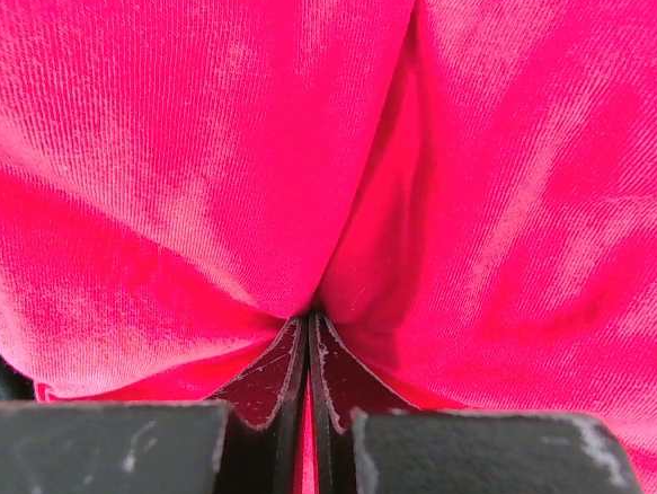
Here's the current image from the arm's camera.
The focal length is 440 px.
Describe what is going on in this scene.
A dark two-fingered gripper reaches in from the bottom edge, its tips close together against a bright pinkish-red cloth. The cloth fills most of the view and gathers into folds around the tips.
Is it the spot at pixel (37,126) or the spot at pixel (354,305) that's closer to the camera?
the spot at pixel (37,126)
Camera-to-crimson t-shirt located at (185,155) range (meters)?
approximately 0.096 m
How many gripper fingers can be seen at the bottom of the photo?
Two
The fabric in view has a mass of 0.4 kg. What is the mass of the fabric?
0.4 kg
Are the camera and the spot at pixel (471,404) less than 0.2 m apart?
yep
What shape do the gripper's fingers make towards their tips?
They taper to narrow points
